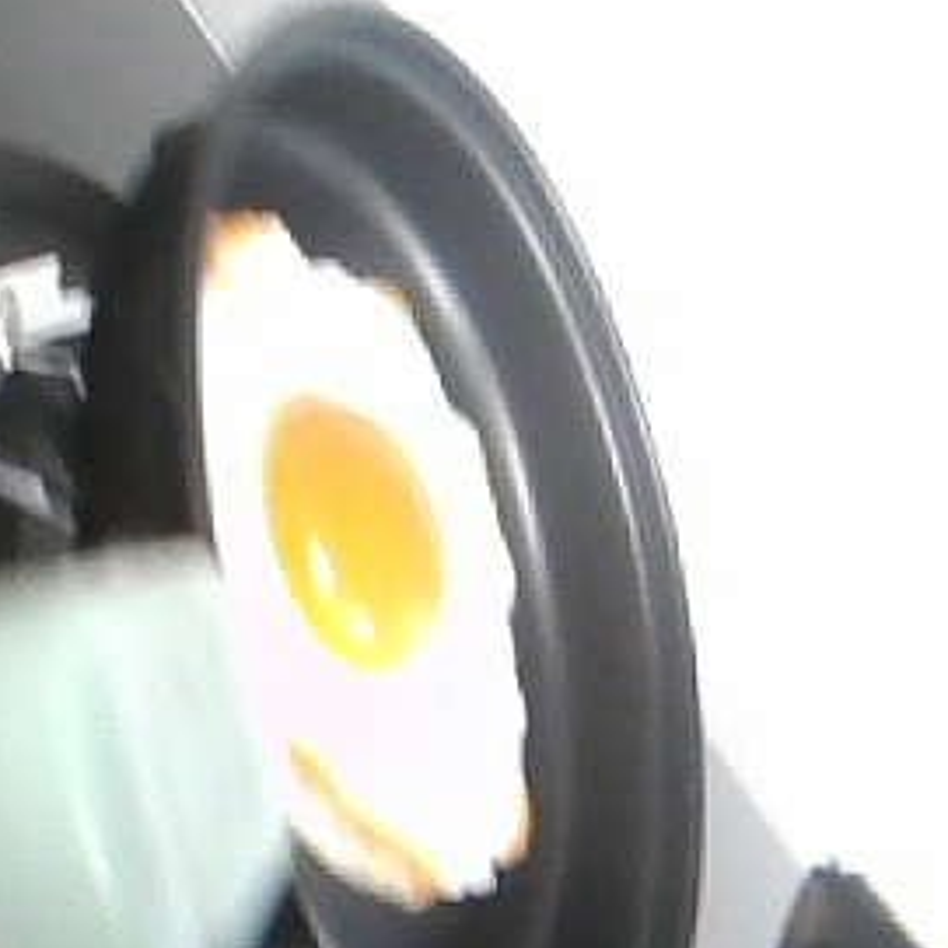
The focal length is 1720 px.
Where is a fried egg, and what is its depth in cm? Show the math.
Pixel: (351, 508)
Opposite edges: (306, 256), (431, 905)
Span in the image = √((431 − 306)² + (905 − 256)²) = 661 px
Actual span ≈ 9.9 cm
Distance = focal length × actual span / span in the image = 1720 × 9.9 / 661 = 25.8 cm
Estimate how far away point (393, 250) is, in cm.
28.5
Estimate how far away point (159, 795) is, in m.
0.120
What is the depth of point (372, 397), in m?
0.255
